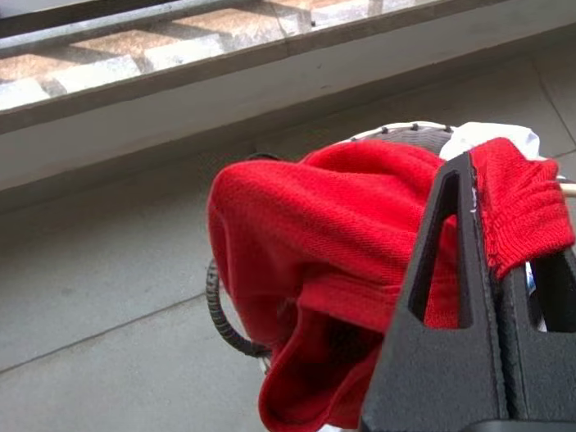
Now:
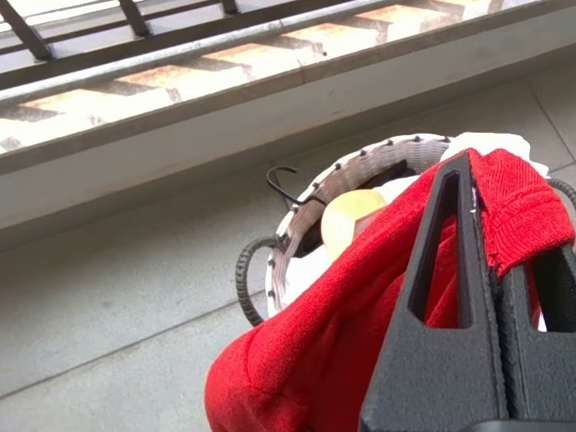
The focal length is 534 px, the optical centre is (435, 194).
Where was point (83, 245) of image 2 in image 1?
[40, 226]
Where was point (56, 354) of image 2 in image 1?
[9, 347]
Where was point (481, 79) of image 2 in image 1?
[481, 54]
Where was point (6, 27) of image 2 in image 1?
out of view
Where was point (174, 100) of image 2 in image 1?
[141, 70]
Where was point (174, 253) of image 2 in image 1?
[143, 237]
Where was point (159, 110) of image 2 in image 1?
[123, 81]
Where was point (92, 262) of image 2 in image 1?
[50, 245]
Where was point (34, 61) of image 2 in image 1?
out of view
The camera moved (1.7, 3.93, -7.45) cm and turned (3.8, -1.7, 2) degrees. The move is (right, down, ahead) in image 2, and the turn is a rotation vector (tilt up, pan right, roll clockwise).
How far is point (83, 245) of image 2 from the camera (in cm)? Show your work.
In image 1: (40, 226)
Lens distortion: small
With the camera's turn undone = (40, 226) rotated by (-3.8, 1.7, -2) degrees = (63, 274)
Shift in y = 274 - 245 = 29 px
Pixels from centre = 274 - 194 = 80 px
Depth = (focal length * move down - pixels from centre * move ahead) / shift = (534 * 3.93 - 80 * (-7.45)) / 29 = (2098.62 - (-596)) / 29 = 2694.62 / 29 = 92.9 cm
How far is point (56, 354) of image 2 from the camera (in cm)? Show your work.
In image 1: (9, 347)
Lens distortion: small
With the camera's turn undone = (9, 347) rotated by (-3.8, 1.7, -2) degrees = (31, 397)
Shift in y = 397 - 354 = 43 px
Pixels from centre = 397 - 194 = 203 px
Depth = (focal length * move down - pixels from centre * move ahead) / shift = (534 * 3.93 - 203 * (-7.45)) / 43 = (2098.62 - (-1512.35)) / 43 = 3610.97 / 43 = 84.0 cm
